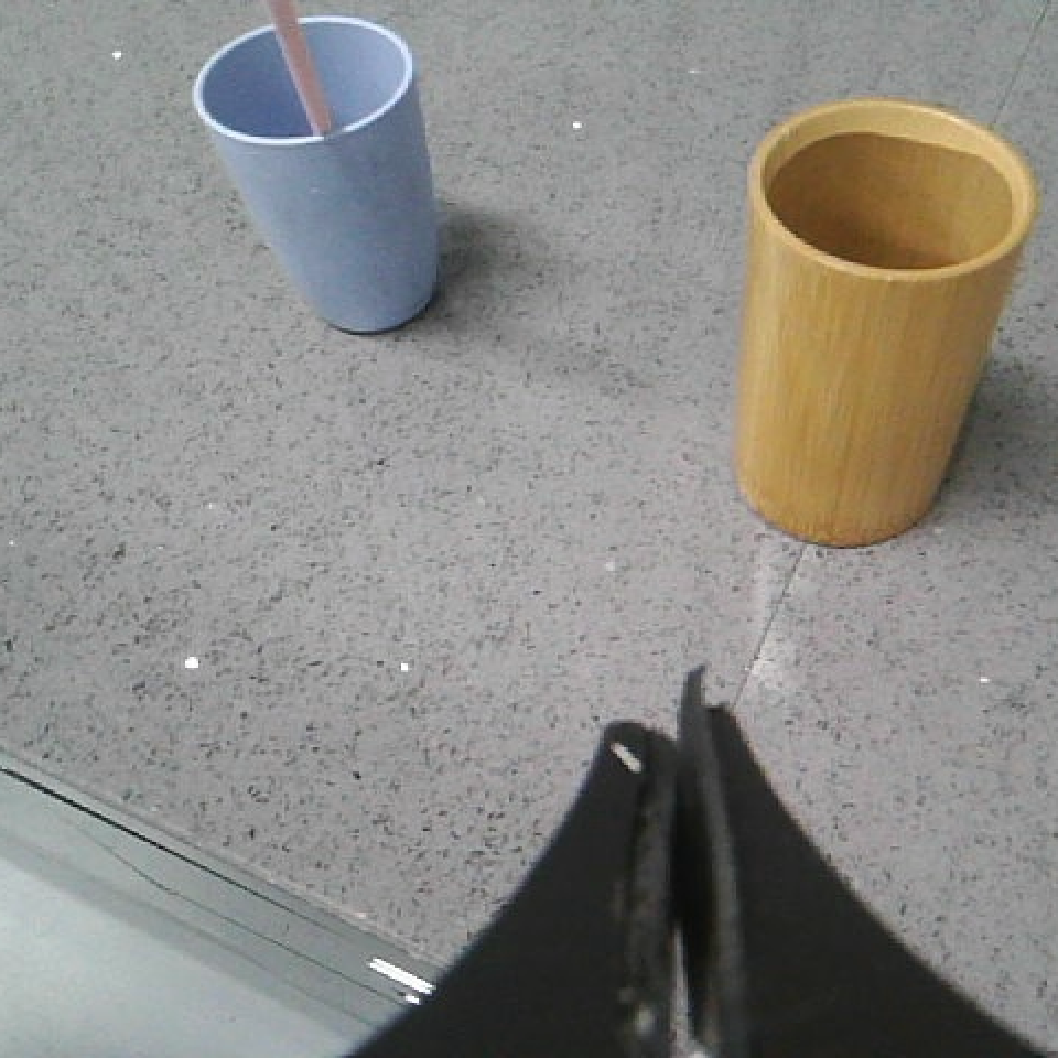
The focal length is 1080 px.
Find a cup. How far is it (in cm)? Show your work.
Position in the image: (331, 179)
Edges: (244, 208), (422, 120)
Apparent span = sqrt((422 - 244)^2 + (208 - 120)^2) = 199 px
Real span ≈ 7.5 cm
Distance from the camera = focal length * real span / apparent span = 1080 * 7.5 / 199 = 40.7 cm
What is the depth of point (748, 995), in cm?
6.7
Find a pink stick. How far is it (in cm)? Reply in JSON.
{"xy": [298, 67], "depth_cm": 35.3}
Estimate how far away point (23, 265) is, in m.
0.497
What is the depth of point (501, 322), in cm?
46.8
